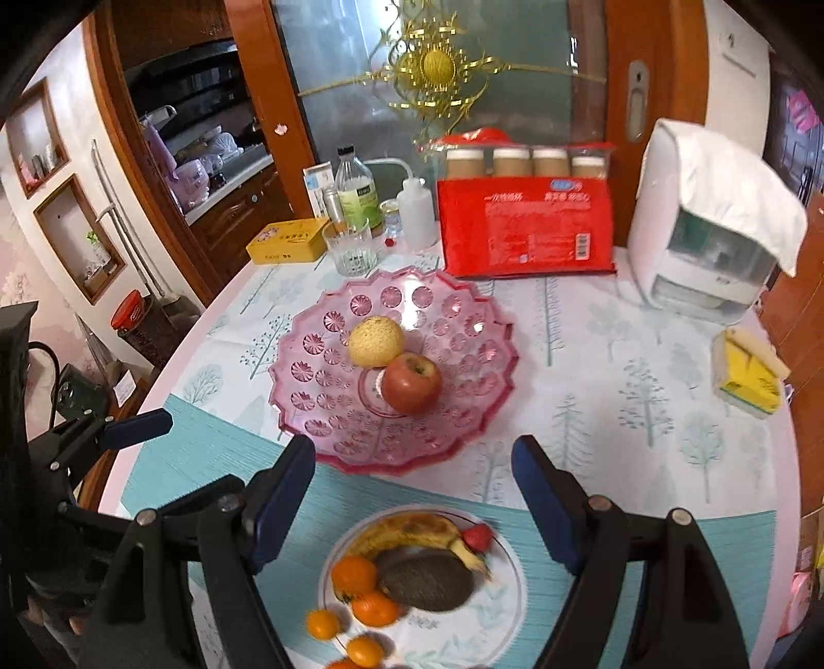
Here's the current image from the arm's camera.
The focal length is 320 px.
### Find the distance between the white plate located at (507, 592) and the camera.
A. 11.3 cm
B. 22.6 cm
B

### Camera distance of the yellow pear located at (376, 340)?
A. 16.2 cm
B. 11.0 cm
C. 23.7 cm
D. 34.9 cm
D

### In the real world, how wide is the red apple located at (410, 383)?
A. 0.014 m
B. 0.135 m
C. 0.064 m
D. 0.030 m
C

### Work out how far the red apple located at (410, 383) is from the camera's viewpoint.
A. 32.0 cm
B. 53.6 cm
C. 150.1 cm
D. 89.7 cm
A

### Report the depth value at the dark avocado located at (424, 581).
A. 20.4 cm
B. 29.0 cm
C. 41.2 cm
A

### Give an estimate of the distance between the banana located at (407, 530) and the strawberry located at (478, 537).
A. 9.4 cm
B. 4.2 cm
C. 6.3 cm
C

